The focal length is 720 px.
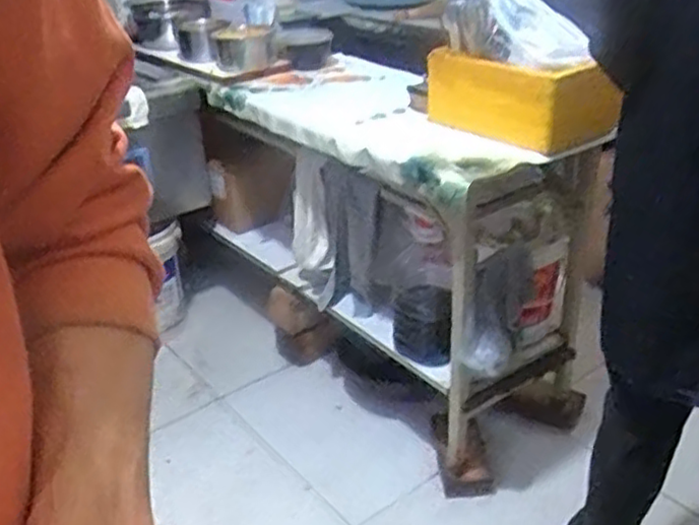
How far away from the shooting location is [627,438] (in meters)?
1.30

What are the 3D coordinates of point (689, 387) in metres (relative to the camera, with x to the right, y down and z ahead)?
(0.516, 0.190, 1.090)

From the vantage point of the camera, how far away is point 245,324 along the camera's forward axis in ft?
7.34

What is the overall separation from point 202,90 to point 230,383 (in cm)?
88.3

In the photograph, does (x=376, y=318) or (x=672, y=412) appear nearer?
(x=672, y=412)

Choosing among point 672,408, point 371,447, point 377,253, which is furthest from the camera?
point 371,447

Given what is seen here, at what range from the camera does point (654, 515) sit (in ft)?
5.47

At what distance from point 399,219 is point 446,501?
2.232 feet

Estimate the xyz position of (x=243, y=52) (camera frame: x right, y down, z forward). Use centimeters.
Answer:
(-28.9, -57.2, 194.9)

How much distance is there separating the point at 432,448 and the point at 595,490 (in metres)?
0.46

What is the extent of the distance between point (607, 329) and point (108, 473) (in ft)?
3.74

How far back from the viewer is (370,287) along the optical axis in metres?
1.79

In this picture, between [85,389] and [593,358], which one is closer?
[85,389]

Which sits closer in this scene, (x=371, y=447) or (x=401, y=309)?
(x=401, y=309)

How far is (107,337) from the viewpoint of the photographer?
1.128ft

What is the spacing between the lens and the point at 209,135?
2142 mm

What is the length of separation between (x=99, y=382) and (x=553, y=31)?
130.9cm

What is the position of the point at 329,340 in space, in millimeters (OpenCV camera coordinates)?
(-57, 227, 2072)

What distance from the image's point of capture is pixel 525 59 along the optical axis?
4.493ft

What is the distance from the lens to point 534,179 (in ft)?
5.67

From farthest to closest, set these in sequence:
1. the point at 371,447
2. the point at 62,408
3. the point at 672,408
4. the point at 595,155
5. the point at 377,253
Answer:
the point at 371,447, the point at 377,253, the point at 595,155, the point at 672,408, the point at 62,408

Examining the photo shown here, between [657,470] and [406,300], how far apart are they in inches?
25.40

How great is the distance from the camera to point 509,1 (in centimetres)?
146.8
